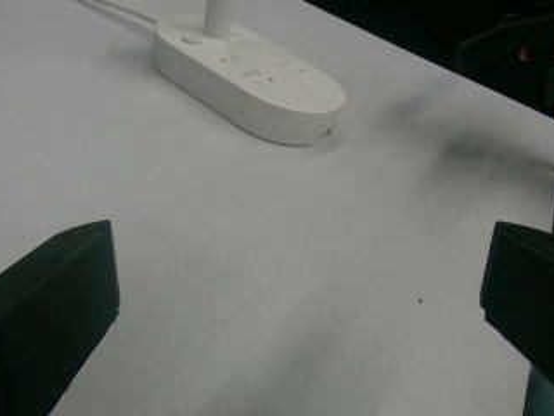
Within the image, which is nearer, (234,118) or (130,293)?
(130,293)

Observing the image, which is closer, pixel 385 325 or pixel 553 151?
pixel 385 325

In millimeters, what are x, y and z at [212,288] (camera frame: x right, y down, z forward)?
(-31, 39, 180)

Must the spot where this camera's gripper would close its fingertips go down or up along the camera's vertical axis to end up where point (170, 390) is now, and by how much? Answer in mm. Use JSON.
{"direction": "down", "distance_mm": 63}

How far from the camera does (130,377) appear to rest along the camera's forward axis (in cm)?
14.2

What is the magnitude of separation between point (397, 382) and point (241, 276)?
8.7 centimetres

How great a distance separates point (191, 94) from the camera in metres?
0.298

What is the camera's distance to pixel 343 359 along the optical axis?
0.565ft

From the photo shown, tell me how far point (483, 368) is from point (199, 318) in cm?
14.3

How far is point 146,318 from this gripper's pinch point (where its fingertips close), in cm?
8.8

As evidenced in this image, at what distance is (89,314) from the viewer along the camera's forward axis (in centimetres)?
7.3

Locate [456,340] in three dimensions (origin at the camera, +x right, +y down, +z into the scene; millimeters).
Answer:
(93, 69, 198)

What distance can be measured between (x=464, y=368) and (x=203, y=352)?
5.05 inches

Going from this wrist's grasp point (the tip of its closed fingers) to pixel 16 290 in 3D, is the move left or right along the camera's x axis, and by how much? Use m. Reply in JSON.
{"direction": "left", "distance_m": 0.047}

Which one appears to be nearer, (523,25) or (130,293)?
(130,293)

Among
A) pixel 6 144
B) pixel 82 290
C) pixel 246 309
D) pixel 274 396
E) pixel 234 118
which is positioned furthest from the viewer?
pixel 234 118

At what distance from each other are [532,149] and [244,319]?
1.265 feet

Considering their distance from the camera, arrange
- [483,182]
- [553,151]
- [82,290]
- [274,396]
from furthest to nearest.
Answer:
[553,151] → [483,182] → [274,396] → [82,290]

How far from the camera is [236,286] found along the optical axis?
7.26 inches

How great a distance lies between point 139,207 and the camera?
203 mm

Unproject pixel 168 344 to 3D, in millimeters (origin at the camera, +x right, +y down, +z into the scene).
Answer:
(-45, 57, 155)

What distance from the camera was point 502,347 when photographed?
7.99 inches

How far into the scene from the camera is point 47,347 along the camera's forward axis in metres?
0.062

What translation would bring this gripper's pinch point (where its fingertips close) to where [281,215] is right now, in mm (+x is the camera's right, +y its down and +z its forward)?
(-3, -3, 115)

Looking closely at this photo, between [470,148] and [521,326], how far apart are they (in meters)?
0.331

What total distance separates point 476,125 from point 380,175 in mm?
197

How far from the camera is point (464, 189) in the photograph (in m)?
0.311
